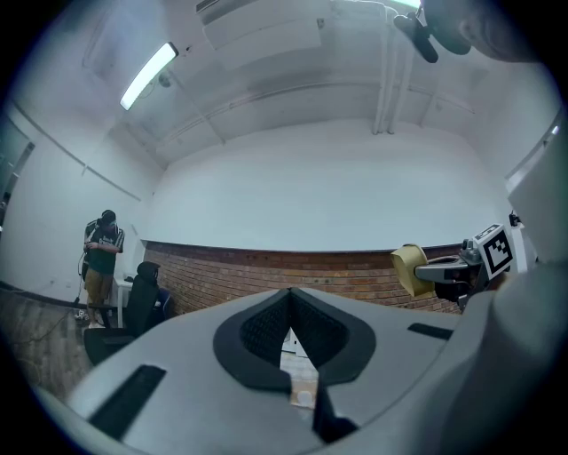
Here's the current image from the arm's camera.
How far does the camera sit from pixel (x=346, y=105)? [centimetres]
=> 129.4 cm
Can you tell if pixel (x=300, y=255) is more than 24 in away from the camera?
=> Yes
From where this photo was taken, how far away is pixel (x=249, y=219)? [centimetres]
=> 123.2 cm
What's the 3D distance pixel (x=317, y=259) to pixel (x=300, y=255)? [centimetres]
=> 14.9 cm
